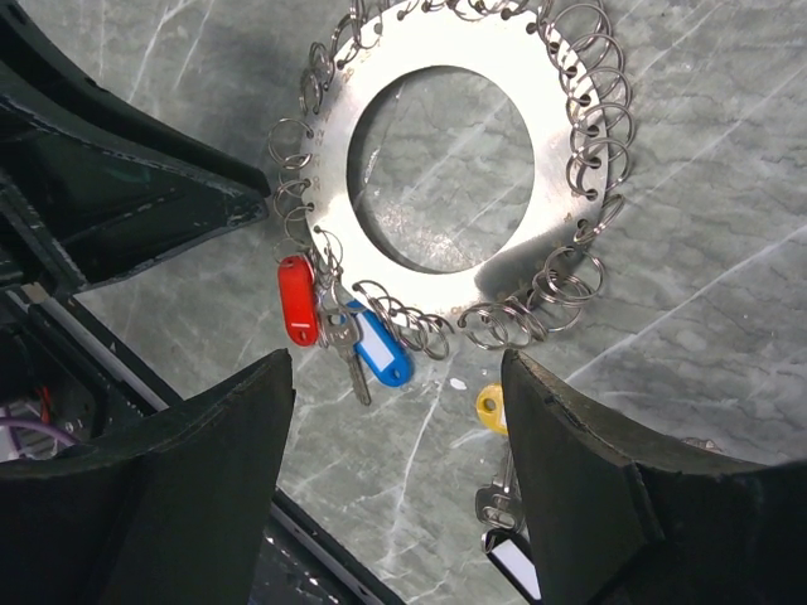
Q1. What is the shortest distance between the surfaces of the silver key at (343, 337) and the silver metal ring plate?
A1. about 1.5cm

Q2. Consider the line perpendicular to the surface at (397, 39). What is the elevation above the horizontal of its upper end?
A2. about 83°

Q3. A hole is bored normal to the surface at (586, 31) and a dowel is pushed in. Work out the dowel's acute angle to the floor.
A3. about 90°

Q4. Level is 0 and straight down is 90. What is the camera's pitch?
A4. about 58°

